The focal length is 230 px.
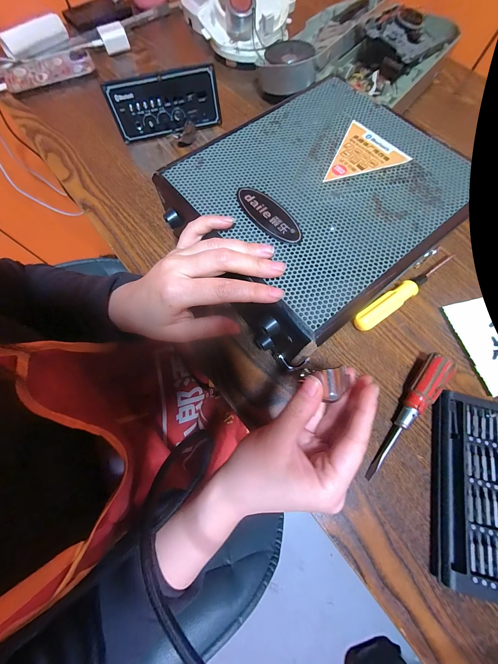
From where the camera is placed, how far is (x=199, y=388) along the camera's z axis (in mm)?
348

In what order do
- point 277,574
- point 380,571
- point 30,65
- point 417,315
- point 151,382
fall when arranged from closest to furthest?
point 380,571 → point 417,315 → point 151,382 → point 30,65 → point 277,574

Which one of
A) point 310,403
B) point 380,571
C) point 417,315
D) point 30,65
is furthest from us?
point 30,65

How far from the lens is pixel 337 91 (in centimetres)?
23.1

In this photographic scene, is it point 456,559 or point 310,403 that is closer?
point 310,403

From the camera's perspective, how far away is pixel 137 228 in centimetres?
30.8

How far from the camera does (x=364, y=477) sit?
0.22 meters

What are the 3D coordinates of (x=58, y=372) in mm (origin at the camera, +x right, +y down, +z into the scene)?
(-165, 35, 200)

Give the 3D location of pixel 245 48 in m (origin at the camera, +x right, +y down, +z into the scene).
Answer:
(-0.005, -0.463, 0.377)

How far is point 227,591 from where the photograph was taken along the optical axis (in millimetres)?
332

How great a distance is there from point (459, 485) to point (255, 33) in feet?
2.16

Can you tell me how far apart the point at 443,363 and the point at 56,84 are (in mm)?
717

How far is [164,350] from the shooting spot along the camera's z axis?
1.081 ft

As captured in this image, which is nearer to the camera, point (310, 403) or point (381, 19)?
point (310, 403)

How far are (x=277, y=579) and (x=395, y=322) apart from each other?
977mm

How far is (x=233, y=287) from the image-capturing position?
6.11 inches

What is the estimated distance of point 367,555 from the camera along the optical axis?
0.650 feet

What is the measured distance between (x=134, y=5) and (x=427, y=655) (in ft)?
3.41

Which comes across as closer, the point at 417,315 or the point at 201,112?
the point at 417,315

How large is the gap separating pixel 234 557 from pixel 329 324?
16.46 inches

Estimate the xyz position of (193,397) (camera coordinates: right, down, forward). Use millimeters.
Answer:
(-83, 97, 341)

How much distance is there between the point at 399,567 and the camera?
0.642 ft

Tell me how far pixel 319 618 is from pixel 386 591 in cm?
88.0
